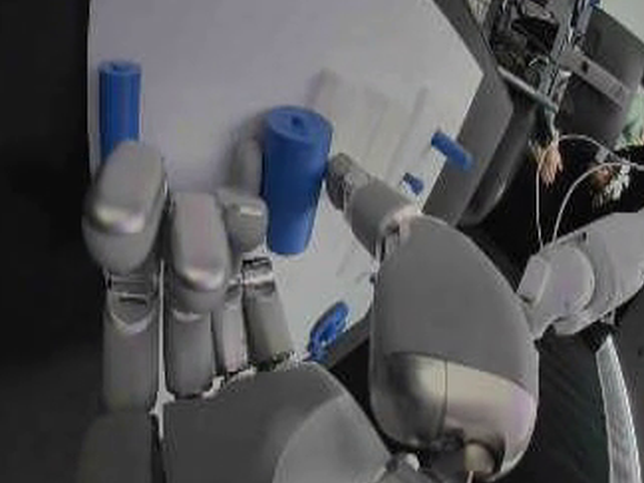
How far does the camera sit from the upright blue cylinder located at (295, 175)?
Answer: 12.6 centimetres
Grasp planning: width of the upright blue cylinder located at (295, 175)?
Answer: 3.0 centimetres
